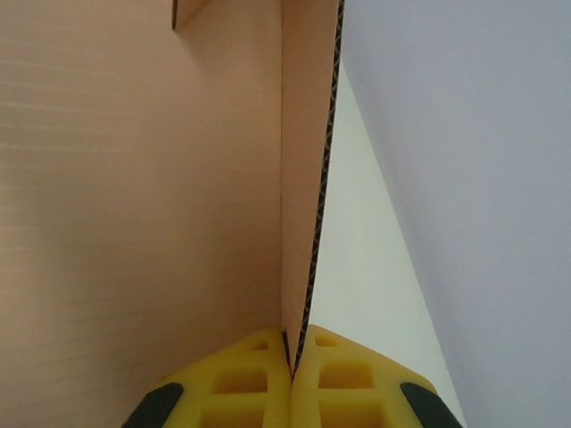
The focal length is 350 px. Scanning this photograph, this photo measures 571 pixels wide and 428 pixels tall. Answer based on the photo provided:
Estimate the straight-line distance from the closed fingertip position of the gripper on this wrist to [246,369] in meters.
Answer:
0.03

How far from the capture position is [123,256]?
2.96 inches

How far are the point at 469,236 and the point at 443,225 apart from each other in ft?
0.11

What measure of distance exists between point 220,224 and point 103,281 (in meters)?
0.03

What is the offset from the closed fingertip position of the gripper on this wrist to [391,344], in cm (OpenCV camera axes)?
(10.9, 10.3, 27.3)

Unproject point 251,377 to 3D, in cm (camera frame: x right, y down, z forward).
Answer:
(-0.8, 3.4, 7.2)

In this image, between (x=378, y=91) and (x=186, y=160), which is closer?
(x=186, y=160)

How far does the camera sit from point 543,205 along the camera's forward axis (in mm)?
381

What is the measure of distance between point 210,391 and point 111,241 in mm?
37

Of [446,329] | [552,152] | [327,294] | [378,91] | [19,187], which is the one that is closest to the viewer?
[19,187]

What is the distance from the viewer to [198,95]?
0.08 meters

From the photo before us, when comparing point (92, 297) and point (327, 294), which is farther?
point (327, 294)

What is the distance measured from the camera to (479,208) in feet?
1.38

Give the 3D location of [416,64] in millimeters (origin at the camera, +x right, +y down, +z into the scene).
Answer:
(149, -173, 401)

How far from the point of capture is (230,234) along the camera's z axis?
0.08 m

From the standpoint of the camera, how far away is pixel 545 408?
45.5 cm

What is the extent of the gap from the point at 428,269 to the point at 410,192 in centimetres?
11.5

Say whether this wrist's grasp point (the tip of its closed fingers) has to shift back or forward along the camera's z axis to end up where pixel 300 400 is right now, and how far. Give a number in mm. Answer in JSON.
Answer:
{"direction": "back", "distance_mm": 35}

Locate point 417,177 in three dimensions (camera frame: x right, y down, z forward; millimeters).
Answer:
(168, -46, 447)

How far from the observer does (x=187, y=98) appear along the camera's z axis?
0.08m

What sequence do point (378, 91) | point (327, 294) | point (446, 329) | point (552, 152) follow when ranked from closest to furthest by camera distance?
point (327, 294), point (552, 152), point (378, 91), point (446, 329)

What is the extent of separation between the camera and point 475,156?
402 mm

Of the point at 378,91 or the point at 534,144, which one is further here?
the point at 378,91

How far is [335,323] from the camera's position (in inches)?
11.70

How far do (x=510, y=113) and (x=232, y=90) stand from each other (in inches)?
15.43

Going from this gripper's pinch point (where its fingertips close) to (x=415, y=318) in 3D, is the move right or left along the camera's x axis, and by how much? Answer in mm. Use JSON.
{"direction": "right", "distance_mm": 156}
